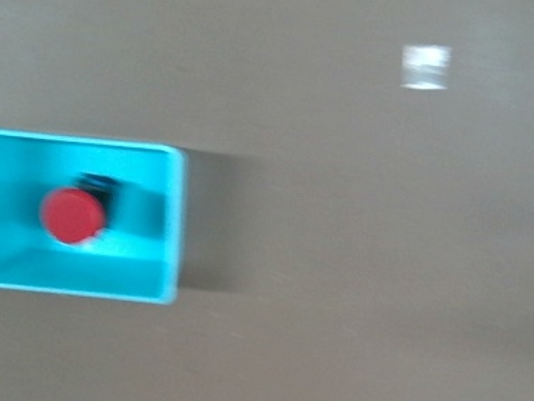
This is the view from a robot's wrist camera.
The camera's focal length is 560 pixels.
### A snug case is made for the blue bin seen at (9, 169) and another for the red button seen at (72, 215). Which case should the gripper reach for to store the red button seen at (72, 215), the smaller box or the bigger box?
the smaller box

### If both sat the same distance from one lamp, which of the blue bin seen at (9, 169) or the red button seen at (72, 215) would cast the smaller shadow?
the red button

